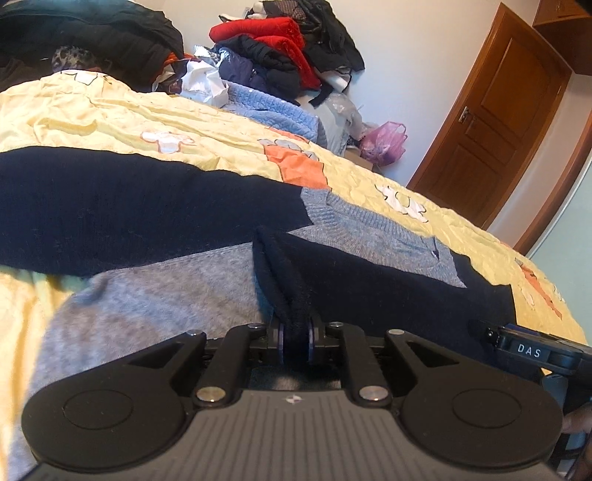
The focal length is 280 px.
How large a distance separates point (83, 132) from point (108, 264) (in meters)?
0.202

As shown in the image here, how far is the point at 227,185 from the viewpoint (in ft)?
0.766

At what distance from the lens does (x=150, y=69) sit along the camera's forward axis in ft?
1.476

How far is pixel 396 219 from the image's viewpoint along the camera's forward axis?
33.0 centimetres

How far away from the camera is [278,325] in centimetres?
10.9

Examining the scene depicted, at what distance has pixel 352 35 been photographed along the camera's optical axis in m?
1.562

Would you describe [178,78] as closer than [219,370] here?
No

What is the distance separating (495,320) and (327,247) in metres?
0.206

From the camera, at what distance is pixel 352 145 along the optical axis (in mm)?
1686

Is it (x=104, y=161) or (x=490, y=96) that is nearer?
(x=104, y=161)

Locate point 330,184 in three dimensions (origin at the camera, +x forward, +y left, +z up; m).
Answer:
(0.341, -0.048, 0.077)

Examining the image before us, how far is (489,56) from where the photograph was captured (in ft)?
4.345

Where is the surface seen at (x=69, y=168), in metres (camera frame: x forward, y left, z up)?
(0.153, 0.169, 0.059)

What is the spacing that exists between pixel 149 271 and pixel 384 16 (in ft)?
7.370

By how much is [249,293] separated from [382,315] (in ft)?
0.303

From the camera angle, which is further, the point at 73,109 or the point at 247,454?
the point at 73,109

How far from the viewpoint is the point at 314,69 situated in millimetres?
1356
